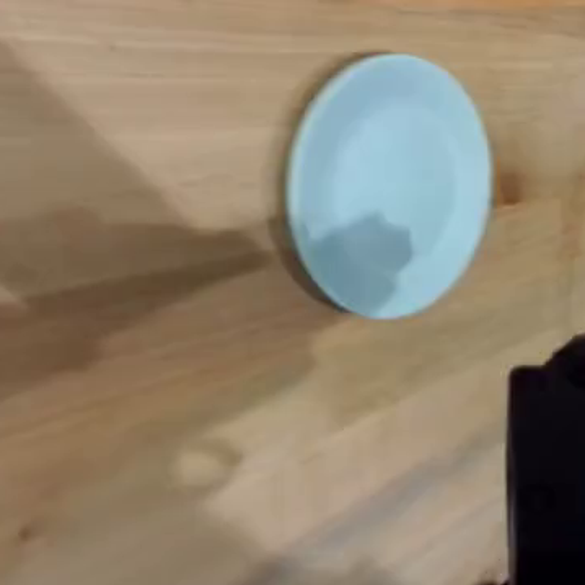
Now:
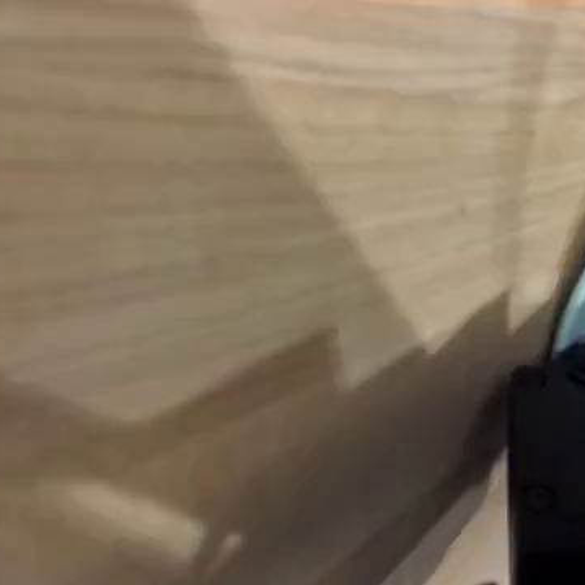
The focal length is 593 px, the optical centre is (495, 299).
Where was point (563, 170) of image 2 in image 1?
[254, 39]
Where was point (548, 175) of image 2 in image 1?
[232, 40]
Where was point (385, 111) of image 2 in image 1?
out of view
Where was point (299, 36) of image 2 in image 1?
out of view
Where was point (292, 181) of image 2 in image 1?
out of view
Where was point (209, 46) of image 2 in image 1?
out of view
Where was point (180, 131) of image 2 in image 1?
out of view
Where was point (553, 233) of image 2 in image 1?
[262, 92]
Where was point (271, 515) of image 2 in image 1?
out of view
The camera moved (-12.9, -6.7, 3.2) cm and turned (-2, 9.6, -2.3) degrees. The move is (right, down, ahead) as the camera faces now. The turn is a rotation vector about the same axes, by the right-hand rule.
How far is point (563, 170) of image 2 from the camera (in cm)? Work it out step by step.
Match in image 1: (254, 39)
Lens distortion: small
With the camera's turn undone = (254, 39) rotated by (2, -9.6, 2.3) degrees = (136, -23)
Parallax in x = 136 - 563 = -427 px
Pixels from centre = 136 - 495 = -359 px
Depth = (focal length * move right - pixels from centre * move ahead) / parallax = (593 * (-12.9) - (-359) * 3.2) / (-427) = (-7649.7 - (-1148.8)) / (-427) = -6500.9 / (-427) = 15.2 cm
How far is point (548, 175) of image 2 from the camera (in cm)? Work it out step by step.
Match in image 1: (232, 40)
Lens distortion: small
With the camera's turn undone = (232, 40) rotated by (2, -9.6, 2.3) degrees = (109, -25)
Parallax in x = 109 - 548 = -439 px
Pixels from centre = 109 - 495 = -386 px
Depth = (focal length * move right - pixels from centre * move ahead) / parallax = (593 * (-12.9) - (-386) * 3.2) / (-439) = (-7649.7 - (-1235.2)) / (-439) = -6414.5 / (-439) = 14.6 cm
